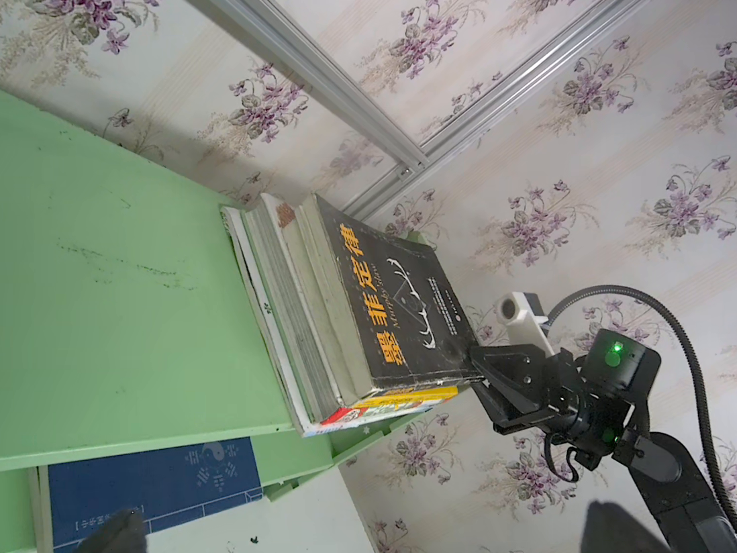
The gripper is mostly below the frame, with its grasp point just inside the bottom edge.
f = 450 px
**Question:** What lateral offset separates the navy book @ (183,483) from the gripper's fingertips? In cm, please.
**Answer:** Measured sideways from the fingers, the position of the navy book @ (183,483) is 15.1 cm left.

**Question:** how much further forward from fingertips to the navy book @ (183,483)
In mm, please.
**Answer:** Counting only the direction the gripper points, the navy book @ (183,483) is ahead of the jaw tips by 192 mm.

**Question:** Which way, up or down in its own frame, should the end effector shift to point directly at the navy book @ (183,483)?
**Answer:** In the gripper's frame, pointing straight at the navy book @ (183,483) requires the gripper to move down.

